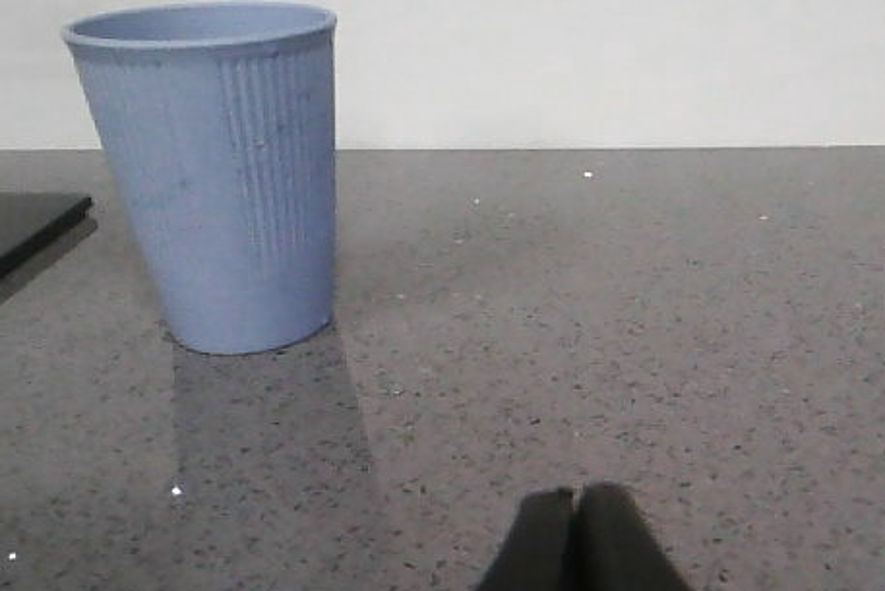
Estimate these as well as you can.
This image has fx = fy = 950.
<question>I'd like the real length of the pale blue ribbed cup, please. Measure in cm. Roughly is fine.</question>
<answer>12cm</answer>
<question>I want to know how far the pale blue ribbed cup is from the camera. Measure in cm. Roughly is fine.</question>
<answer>29cm</answer>
